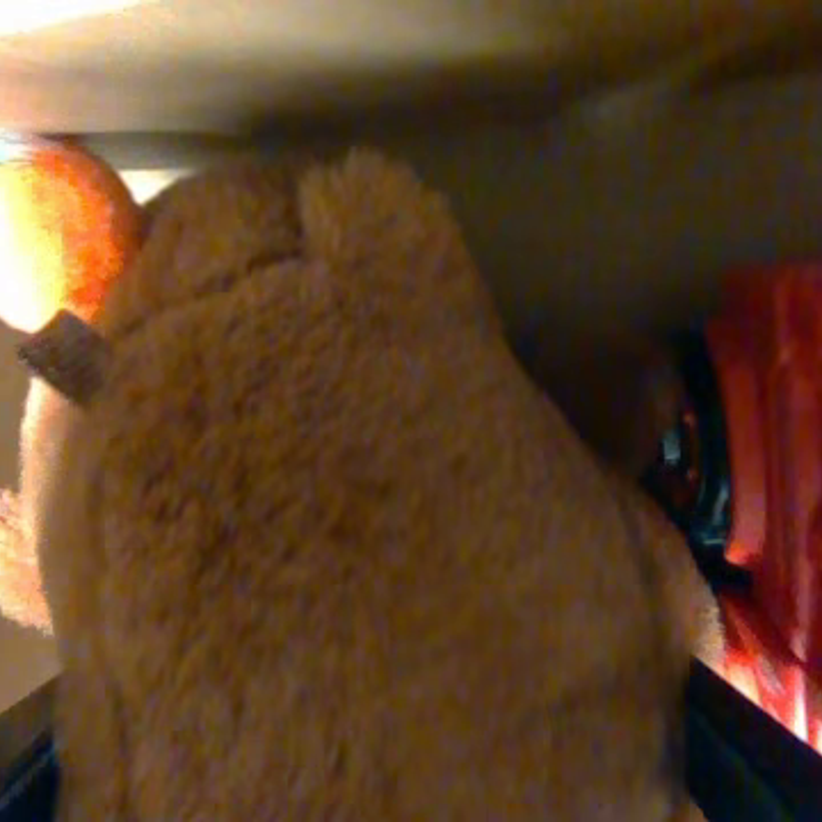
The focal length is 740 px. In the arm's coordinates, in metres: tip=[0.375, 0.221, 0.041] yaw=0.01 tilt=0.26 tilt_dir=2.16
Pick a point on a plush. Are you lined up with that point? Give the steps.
Plush: pixel (368, 601)
Where the gripper would land: (429, 530)
Offset right in the picture ≈ 0.001 m
Offset up in the picture ≈ 0.023 m (measured in the arm's xy plane; from this camera angle, the point appears below the landing spot)
Picture right, in the arm's axes = (cos(yaw), sin(yaw)) = (cos(0.01), sin(0.01)) = (1.000, 0.010)
Picture up, in the arm's axes = (-sin(yaw), cos(yaw)) = (-0.010, 1.000)
Move = offset right × picture right + offset up × picture up = 0.001 × (1.000, 0.010) + 0.023 × (-0.010, 1.000) = (0.001, 0.023) m
Goal = tip + move = (0.375, 0.221) + (0.001, 0.023) = (0.376, 0.244) m
Distance to move = √(0.001² + 0.023²) = 0.023 m
Lined up (within 0.02 m)? 0.023 ≥ 0.02, so no
